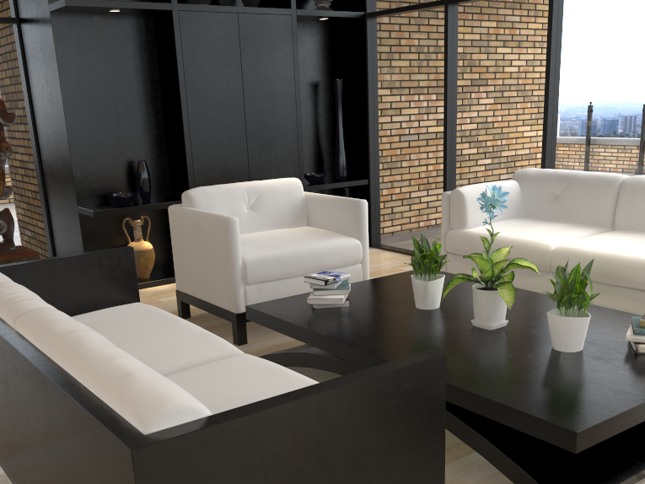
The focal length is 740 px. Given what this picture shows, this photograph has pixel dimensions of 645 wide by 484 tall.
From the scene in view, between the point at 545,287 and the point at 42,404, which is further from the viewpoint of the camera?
the point at 545,287

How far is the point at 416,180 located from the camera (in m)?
6.54

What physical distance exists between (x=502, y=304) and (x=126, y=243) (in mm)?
3684

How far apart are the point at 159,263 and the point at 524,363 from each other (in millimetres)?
4039

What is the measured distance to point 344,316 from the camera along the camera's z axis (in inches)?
141

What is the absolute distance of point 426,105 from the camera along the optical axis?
6.34 meters

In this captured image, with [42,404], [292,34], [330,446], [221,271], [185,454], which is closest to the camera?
[185,454]

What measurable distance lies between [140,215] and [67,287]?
9.60 feet

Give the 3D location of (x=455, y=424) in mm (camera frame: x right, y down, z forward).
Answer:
(487, 664, 2652)

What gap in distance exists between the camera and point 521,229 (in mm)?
4680

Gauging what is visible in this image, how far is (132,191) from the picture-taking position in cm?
605

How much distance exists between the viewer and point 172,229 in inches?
189

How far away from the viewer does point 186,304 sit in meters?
4.91

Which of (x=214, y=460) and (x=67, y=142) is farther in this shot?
(x=67, y=142)

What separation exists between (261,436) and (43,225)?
553 cm

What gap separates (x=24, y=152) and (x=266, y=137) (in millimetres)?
2008

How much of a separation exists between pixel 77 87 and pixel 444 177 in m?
2.90

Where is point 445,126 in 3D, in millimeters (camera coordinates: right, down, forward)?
(988, -919, 6111)

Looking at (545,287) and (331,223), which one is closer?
(545,287)

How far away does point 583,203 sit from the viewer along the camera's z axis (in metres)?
4.73

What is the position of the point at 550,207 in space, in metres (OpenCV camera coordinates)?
(1.51, -0.22, 4.96)

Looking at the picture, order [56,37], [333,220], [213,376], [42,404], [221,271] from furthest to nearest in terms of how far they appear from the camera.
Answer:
1. [56,37]
2. [333,220]
3. [221,271]
4. [213,376]
5. [42,404]

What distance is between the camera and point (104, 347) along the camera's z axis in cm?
179
